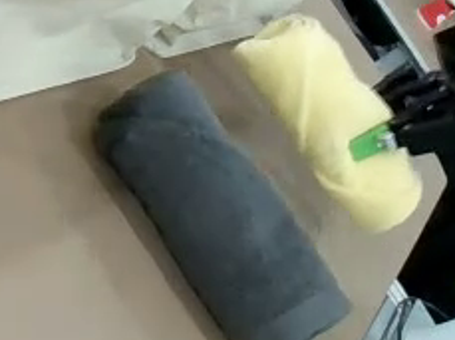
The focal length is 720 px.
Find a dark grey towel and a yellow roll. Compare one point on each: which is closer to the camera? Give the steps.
Dark grey towel: at (233, 235), depth ≈ 46.7 cm
Yellow roll: at (295, 62), depth ≈ 60.6 cm
Comparison: 46.7 < 60.6
Closer to the camera: dark grey towel
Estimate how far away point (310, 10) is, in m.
1.002
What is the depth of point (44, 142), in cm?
47.2
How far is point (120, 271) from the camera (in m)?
0.465
